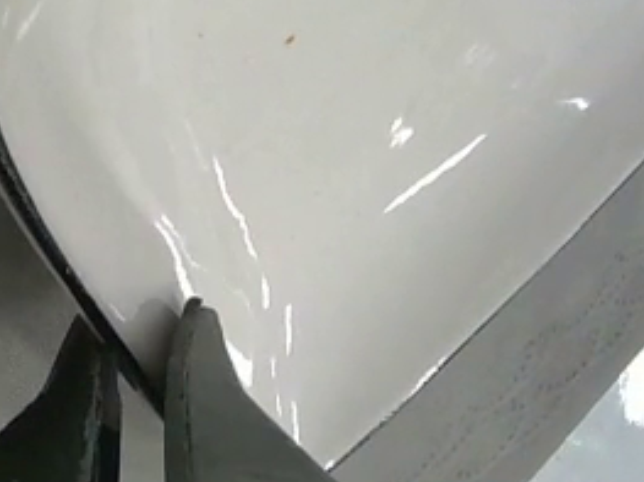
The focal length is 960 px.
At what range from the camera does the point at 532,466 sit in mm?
318

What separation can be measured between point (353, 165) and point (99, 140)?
0.060 m

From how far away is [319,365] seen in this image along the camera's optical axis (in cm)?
21.4

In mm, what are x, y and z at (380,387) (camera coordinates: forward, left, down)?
(238, -13, 35)

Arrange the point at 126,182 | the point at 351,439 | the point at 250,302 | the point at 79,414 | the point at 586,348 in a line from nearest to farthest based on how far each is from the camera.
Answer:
the point at 79,414 → the point at 126,182 → the point at 250,302 → the point at 351,439 → the point at 586,348

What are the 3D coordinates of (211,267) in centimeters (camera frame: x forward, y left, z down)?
(17.7, 2.1, 0.5)

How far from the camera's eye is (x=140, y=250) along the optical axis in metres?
0.159

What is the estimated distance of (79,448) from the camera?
8.7cm

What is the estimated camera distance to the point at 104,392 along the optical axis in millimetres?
106

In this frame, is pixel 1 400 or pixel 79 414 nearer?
pixel 79 414

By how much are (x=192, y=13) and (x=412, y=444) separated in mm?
152

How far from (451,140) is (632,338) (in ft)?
0.469

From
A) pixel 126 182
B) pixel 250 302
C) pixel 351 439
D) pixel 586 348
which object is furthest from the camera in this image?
pixel 586 348

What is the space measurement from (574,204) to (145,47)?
149mm

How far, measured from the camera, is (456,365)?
265 mm

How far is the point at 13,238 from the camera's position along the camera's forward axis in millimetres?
151

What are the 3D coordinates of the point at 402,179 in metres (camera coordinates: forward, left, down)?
(0.207, -0.016, -0.013)

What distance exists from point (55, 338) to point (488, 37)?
10.8cm

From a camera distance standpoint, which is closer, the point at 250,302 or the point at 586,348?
the point at 250,302

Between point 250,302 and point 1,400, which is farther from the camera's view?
point 250,302

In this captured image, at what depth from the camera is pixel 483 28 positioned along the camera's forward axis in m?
0.204

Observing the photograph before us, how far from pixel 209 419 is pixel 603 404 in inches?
11.73

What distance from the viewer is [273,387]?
0.203m
